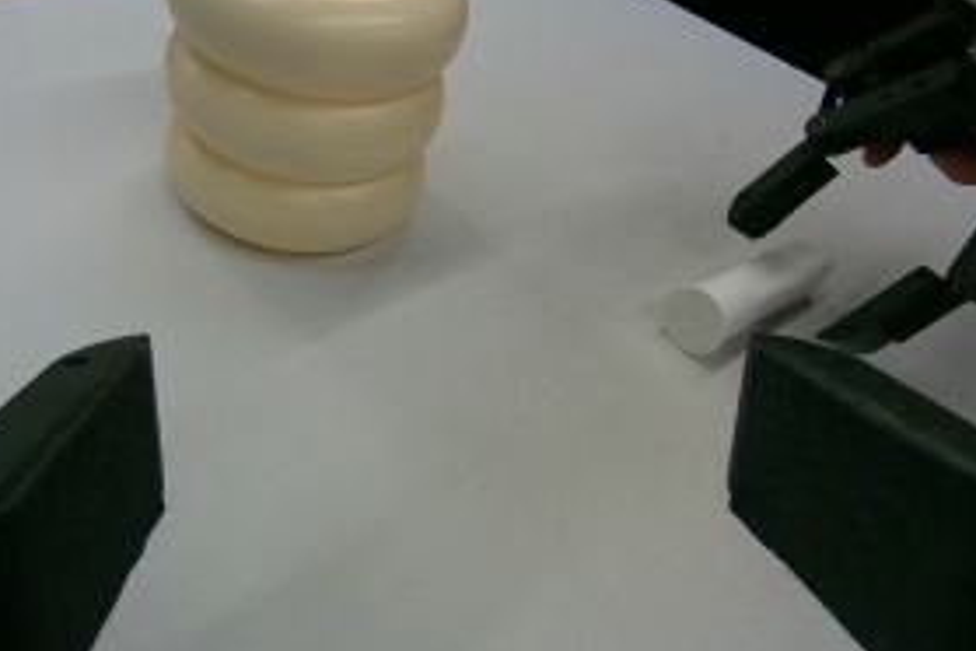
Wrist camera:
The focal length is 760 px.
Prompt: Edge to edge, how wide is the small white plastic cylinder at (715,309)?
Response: A grasp on the small white plastic cylinder at (715,309) requires a jaw opening of about 2.3 cm.

